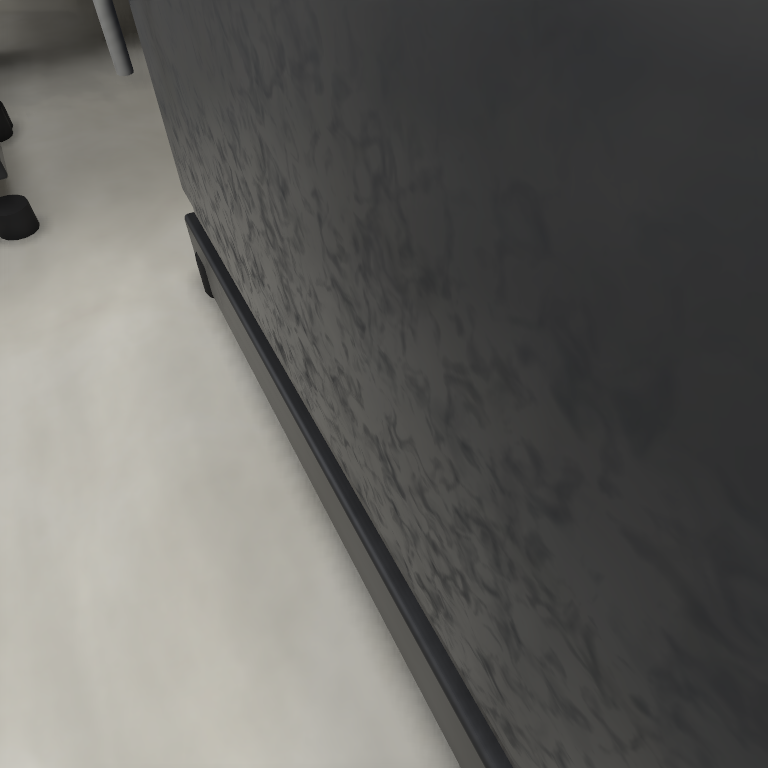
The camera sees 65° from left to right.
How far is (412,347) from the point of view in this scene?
1.264 feet

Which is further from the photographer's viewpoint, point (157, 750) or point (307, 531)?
point (307, 531)

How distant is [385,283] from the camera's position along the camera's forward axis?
387 millimetres

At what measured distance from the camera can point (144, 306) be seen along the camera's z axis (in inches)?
53.14

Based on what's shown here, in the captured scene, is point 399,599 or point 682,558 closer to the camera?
point 682,558

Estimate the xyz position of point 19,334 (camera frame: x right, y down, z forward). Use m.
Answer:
(-0.787, -0.107, 1.292)

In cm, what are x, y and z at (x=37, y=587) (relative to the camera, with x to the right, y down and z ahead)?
(-53.6, 31.5, 92.5)

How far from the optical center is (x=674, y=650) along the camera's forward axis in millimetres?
248

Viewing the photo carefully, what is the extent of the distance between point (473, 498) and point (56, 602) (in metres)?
0.807

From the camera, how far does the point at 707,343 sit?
0.579 feet

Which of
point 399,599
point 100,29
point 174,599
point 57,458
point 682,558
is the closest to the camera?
point 682,558

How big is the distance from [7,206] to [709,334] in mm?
1727

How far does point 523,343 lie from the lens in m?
0.266

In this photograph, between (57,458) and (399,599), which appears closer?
(399,599)

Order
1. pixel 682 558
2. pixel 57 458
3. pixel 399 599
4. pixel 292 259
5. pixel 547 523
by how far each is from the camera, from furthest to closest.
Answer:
pixel 57 458 → pixel 399 599 → pixel 292 259 → pixel 547 523 → pixel 682 558

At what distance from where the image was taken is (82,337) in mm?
1285

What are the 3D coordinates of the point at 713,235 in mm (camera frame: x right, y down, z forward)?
(89, -40, 162)

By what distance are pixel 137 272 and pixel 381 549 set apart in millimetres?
992

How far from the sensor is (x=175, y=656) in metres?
0.858

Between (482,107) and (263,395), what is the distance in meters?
0.994

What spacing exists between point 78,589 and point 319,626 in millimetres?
380

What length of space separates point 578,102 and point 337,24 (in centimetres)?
18.4

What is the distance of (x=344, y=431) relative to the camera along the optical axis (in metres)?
0.650
